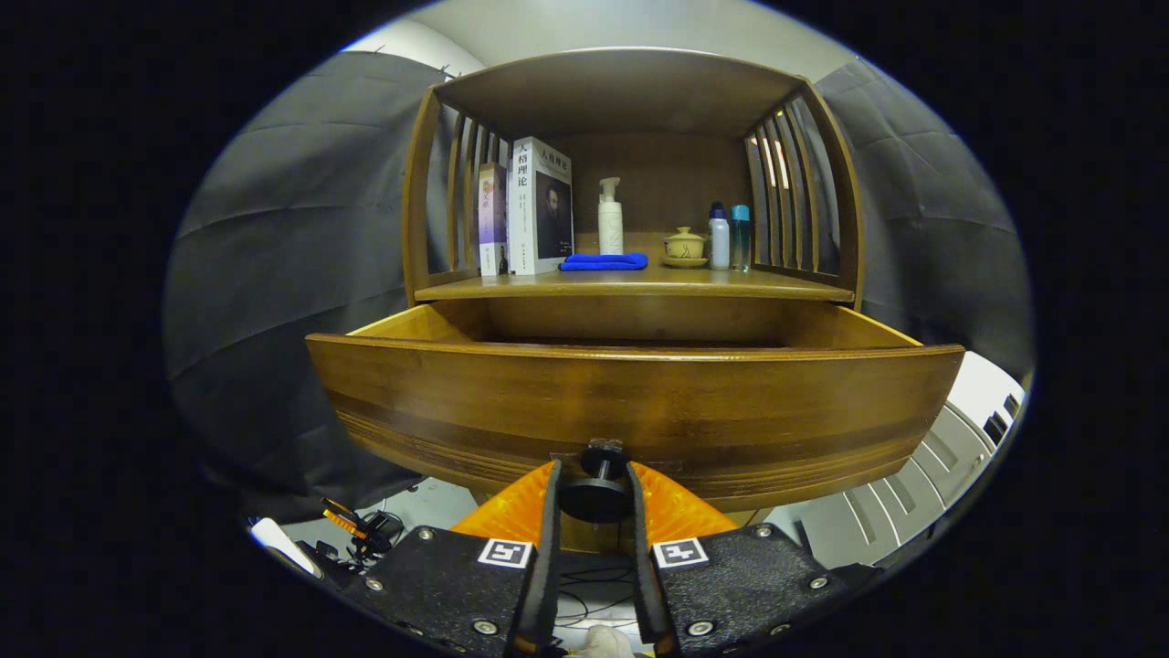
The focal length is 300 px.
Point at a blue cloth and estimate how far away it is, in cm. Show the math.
Pixel: (582, 261)
Edges: (562, 262), (647, 260)
Apparent size = sqrt((647 - 562)^2 + (262 - 260)^2) = 85 px
True size ≈ 14.2 cm
Distance = focal length * true size / apparent size = 300 * 14.2 / 85 = 50.1 cm
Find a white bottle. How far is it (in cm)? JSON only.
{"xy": [610, 236], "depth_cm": 51.0}
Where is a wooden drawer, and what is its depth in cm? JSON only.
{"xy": [769, 396], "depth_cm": 14.0}
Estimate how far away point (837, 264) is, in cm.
27.5
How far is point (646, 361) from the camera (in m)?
0.142
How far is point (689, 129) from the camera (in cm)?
47.1
